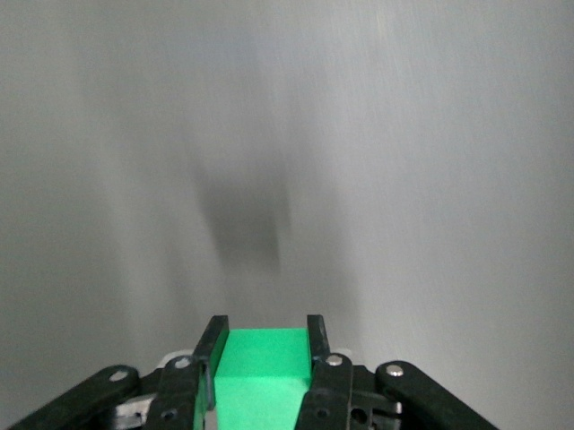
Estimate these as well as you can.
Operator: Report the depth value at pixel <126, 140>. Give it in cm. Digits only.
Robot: 20.7
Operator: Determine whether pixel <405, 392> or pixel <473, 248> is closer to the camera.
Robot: pixel <405, 392>
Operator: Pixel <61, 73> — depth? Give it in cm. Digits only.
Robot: 20.3
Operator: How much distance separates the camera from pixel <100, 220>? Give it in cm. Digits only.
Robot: 21.6
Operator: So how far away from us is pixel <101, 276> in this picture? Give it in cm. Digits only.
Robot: 22.3
